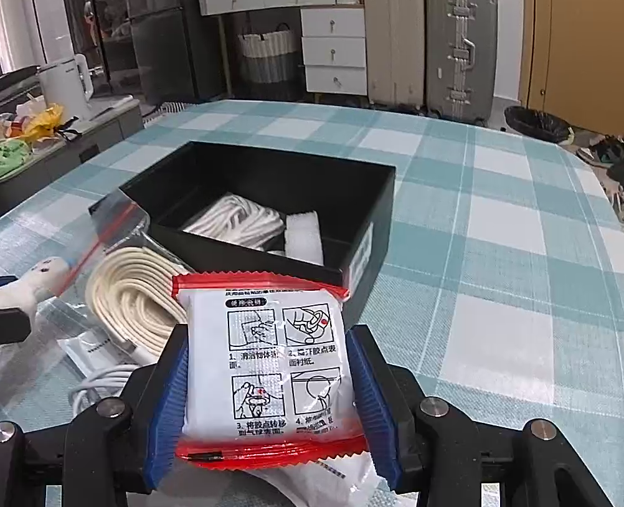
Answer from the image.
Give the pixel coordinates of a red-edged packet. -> (268, 370)
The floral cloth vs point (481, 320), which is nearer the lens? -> Floral cloth not visible.
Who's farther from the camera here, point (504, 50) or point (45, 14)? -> point (45, 14)
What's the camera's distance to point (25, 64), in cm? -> 252.6
